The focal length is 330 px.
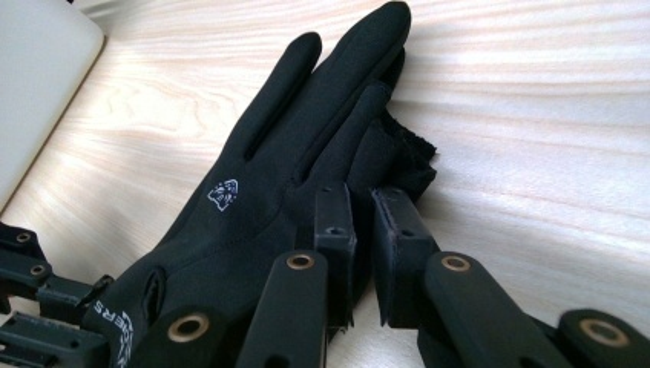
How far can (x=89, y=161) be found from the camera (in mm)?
279

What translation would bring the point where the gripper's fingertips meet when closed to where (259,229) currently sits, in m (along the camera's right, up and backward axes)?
(-0.032, -0.010, -0.007)

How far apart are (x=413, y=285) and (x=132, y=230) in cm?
19.6

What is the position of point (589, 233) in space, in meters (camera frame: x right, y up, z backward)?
(0.075, -0.014, -0.094)

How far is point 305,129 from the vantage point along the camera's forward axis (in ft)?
0.391

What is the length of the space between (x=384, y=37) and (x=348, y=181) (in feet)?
0.172

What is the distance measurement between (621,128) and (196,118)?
21.3 cm

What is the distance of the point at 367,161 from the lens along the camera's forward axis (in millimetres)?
100

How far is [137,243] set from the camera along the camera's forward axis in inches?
7.93

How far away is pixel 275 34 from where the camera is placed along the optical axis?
0.212m

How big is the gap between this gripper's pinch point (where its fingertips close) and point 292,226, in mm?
21

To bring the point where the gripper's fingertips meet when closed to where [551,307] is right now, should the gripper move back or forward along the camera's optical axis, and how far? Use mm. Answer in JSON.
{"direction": "back", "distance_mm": 20}

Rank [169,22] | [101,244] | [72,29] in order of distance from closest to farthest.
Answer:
[101,244]
[169,22]
[72,29]

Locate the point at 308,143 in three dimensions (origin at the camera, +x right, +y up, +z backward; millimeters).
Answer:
(-6, 14, -118)

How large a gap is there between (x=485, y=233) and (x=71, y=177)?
325 mm

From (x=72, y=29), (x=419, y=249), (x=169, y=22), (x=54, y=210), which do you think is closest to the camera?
(x=419, y=249)

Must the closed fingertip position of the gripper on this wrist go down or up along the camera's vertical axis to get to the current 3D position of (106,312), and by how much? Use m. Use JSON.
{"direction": "down", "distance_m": 0.043}

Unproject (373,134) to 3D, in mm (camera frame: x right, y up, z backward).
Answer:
(15, 15, -101)

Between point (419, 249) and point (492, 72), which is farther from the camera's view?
point (492, 72)

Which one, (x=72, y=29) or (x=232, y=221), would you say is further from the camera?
(x=72, y=29)

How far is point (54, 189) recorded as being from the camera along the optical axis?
295 mm

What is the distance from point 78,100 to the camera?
0.351 meters

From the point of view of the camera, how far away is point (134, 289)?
122 millimetres

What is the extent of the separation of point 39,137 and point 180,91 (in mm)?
207

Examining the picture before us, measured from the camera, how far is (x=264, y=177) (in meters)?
0.125

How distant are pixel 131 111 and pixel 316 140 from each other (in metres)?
0.228
